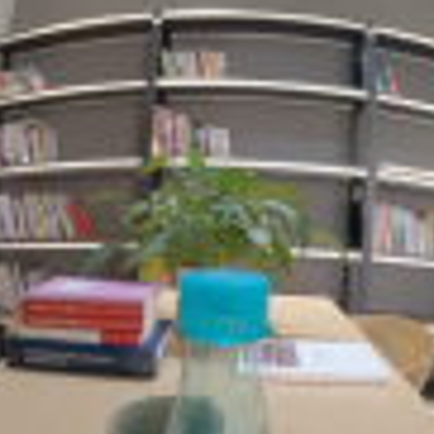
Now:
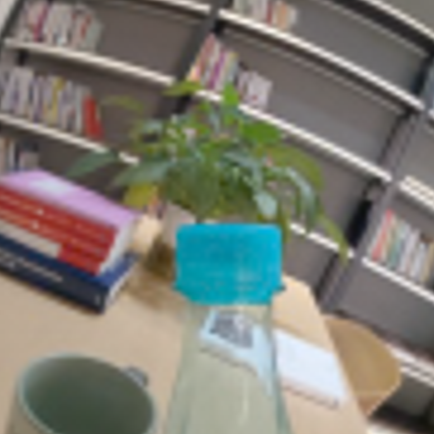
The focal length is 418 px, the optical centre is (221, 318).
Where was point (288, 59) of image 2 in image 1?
[233, 102]
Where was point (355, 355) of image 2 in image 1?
[392, 341]
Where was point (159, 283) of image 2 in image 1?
[188, 340]
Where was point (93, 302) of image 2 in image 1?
[144, 370]
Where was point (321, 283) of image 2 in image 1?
[344, 292]
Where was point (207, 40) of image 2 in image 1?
[155, 112]
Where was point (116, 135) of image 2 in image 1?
[110, 228]
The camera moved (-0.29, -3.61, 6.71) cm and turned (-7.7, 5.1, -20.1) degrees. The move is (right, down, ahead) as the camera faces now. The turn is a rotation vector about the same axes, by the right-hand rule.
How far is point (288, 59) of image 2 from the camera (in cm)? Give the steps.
In image 1: (233, 102)
Lens distortion: too large to triangulate
Depth by eye ≈ 184.0 cm
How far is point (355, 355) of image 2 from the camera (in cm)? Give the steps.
In image 1: (392, 341)
Lens distortion: too large to triangulate
Depth by eye ≈ 109.9 cm
